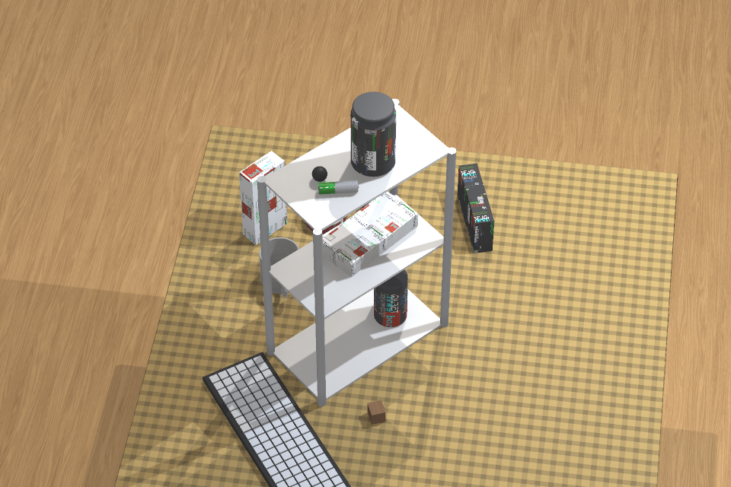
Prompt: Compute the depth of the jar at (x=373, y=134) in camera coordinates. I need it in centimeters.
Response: About 371 centimetres

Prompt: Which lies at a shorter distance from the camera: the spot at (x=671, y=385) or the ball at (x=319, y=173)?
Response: The ball at (x=319, y=173)

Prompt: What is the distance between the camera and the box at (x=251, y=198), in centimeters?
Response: About 425 centimetres

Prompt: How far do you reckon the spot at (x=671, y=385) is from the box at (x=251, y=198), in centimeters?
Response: About 131 centimetres

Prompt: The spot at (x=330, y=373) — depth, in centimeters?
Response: About 412 centimetres

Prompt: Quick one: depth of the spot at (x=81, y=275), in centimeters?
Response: About 526 centimetres

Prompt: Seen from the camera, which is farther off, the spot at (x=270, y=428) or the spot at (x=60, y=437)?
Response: The spot at (x=60, y=437)

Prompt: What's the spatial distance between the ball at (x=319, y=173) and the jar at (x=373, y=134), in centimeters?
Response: About 13 centimetres

